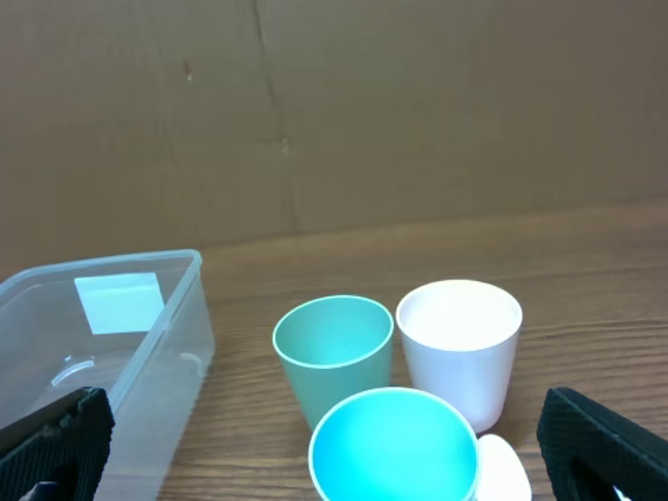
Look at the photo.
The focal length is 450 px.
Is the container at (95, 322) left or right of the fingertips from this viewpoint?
Left.
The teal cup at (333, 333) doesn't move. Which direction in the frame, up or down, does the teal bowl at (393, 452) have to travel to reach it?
Up.
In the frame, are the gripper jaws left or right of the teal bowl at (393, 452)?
Left.
